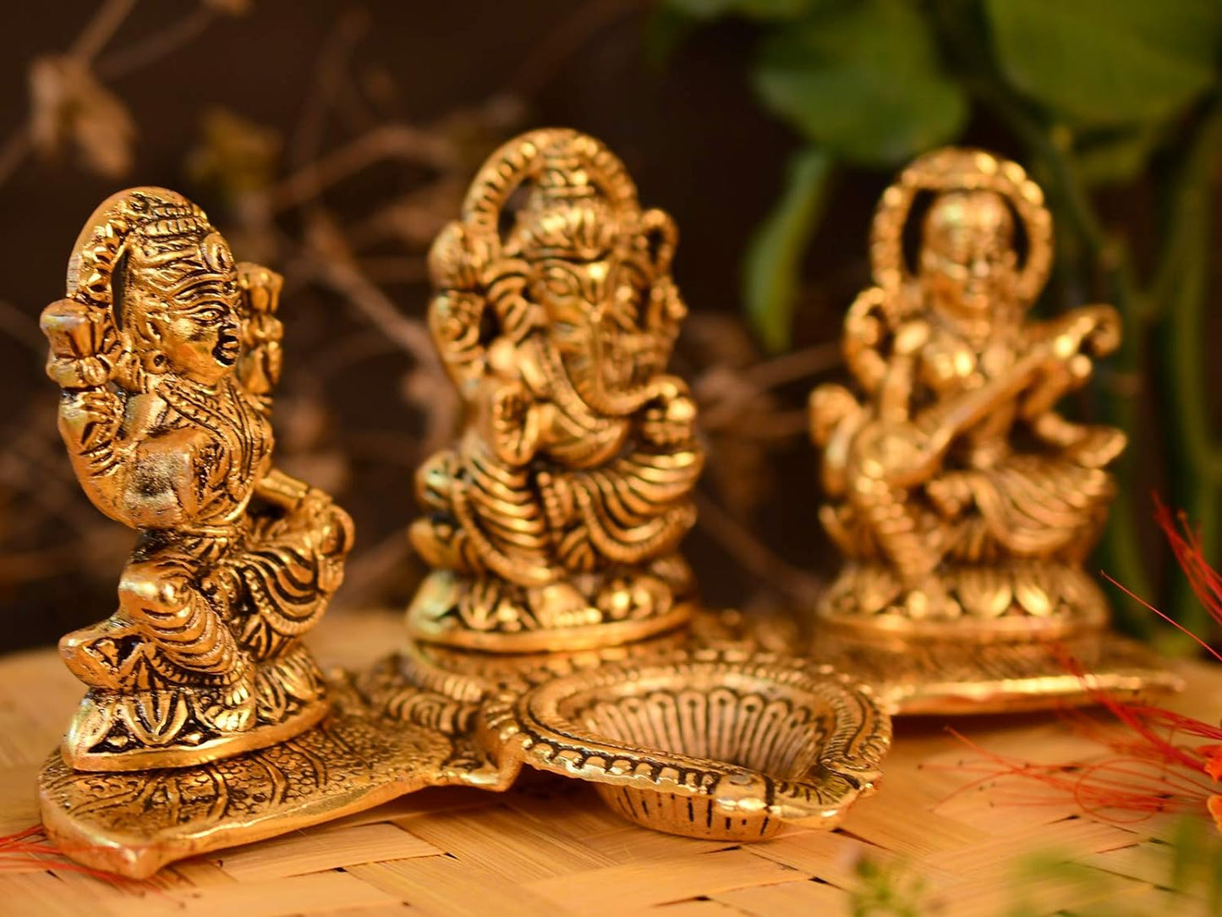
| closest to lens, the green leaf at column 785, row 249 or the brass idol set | the brass idol set |
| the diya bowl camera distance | 35 cm |
